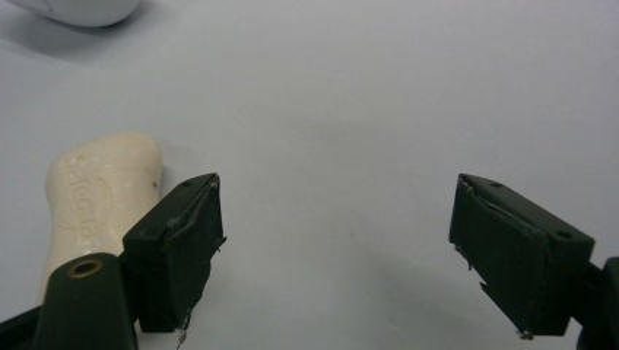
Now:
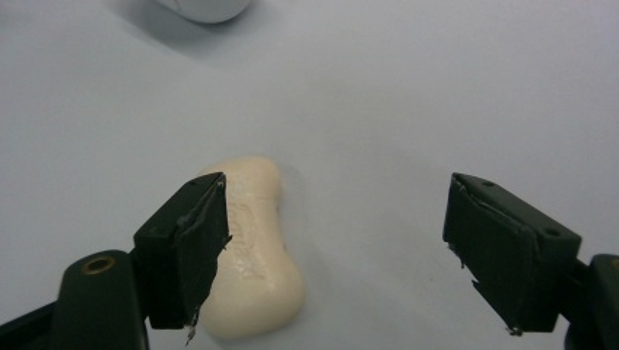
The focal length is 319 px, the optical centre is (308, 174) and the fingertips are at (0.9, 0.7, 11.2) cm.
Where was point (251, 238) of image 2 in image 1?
[105, 213]
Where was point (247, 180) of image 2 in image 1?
[107, 152]
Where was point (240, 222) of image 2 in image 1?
[92, 198]
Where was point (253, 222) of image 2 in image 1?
[109, 195]
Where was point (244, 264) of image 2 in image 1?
[92, 245]
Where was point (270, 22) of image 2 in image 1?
[166, 21]
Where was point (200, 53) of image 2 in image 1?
[85, 57]
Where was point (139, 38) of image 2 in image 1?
[16, 53]
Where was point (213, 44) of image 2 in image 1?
[99, 47]
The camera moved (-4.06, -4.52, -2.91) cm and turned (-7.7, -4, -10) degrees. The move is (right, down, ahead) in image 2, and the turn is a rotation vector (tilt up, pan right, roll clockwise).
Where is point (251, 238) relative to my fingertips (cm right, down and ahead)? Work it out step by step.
In image 1: (105, 213)
Lens distortion: small
Without the rotation = (105, 213) rotated by (7.7, 4, 10) degrees = (135, 137)
Shift in x = 135 − 251 = -116 px
Pixels from centre = 135 − 308 = -173 px
Depth = (focal length × move right − pixels from centre × move ahead) ÷ shift = (319 × (-4.06) − (-173) × (-2.91)) ÷ (-116) = (-1295.14 − 503.43) ÷ (-116) = -1798.57 ÷ (-116) = 15.5 cm
Right of the camera = (x − centre x) × depth ÷ focal length = (251 − 308) × 15.5 ÷ 319 = -2.8 cm
Down from the camera = (y − centre y) × depth ÷ focal length = (238 − 174) × 15.5 ÷ 319 = 3.1 cm
From the fingertips = (right, down, depth) − fingertips = (-2.8, 3.1, 15.5) − (0.9, 0.7, 11.2) = (-3.7, 2.4, 4.3) cm
Between the fingers? no
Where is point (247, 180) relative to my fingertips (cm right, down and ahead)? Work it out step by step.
In image 1: (107, 152)
Lens distortion: small
Without the rotation = (107, 152) rotated by (7.7, 4, 10) degrees = (143, 78)
Shift in x = 143 − 247 = -104 px
Pixels from centre = 143 − 308 = -165 px
Depth = (focal length × move right − pixels from centre × move ahead) ÷ shift = (319 × (-4.06) − (-165) × (-2.91)) ÷ (-104) = (-1295.14 − 480.15) ÷ (-104) = -1775.29 ÷ (-104) = 17.1 cm
Right of the camera = (x − centre x) × depth ÷ focal length = (247 − 308) × 17.1 ÷ 319 = -3.3 cm
Down from the camera = (y − centre y) × depth ÷ focal length = (180 − 174) × 17.1 ÷ 319 = 0.3 cm
From the fingertips = (right, down, depth) − fingertips = (-3.3, 0.3, 17.1) − (0.9, 0.7, 11.2) = (-4.2, -0.4, 5.9) cm
Between the fingers? no
